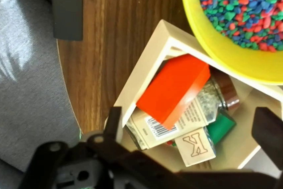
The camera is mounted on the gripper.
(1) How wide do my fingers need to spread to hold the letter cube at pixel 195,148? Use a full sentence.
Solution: The physical width of the letter cube at pixel 195,148 comes out to 0.033 meters.
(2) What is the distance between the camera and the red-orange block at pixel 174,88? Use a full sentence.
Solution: By my estimate, the red-orange block at pixel 174,88 is 0.191 meters from the camera.
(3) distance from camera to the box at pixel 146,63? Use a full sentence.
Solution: The depth at the box at pixel 146,63 is 0.213 meters.
